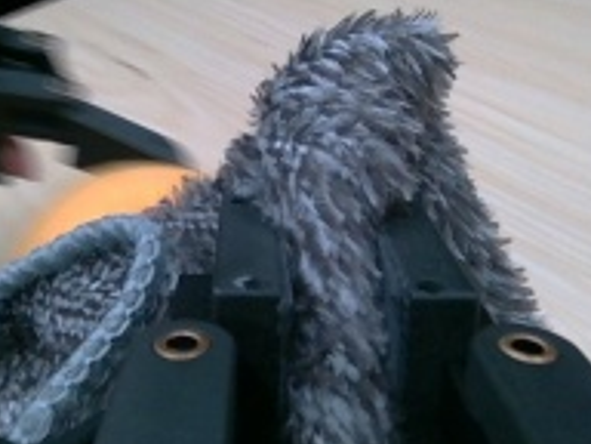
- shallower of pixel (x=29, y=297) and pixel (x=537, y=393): Pixel (x=537, y=393)
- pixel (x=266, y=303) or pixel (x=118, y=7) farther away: Pixel (x=118, y=7)
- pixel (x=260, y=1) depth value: 52.3 centimeters
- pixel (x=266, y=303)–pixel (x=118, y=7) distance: 53.0 centimeters
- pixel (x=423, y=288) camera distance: 7.6 centimeters
